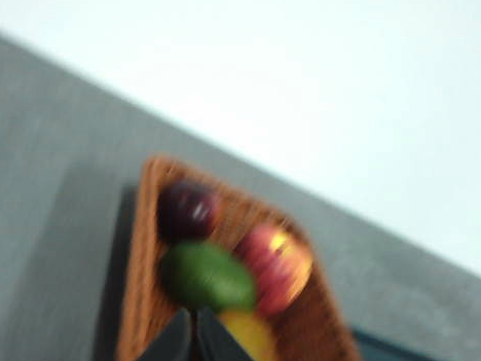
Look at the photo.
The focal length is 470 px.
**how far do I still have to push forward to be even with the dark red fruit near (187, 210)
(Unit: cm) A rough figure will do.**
about 29 cm

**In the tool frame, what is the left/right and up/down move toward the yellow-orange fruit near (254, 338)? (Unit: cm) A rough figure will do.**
4 cm to the right and 12 cm down

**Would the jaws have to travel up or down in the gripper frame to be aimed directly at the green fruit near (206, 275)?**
down

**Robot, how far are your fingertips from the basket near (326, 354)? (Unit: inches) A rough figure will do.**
about 11 in

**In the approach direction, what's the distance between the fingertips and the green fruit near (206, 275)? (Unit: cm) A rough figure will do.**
about 21 cm

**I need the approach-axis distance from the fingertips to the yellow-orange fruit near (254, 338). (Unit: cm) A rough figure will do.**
about 16 cm

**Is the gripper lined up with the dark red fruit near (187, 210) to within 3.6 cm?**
no

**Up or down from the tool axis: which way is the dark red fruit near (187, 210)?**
down

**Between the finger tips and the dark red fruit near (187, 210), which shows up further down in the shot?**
the finger tips

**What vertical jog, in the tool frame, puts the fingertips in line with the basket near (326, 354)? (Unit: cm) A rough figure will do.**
17 cm down

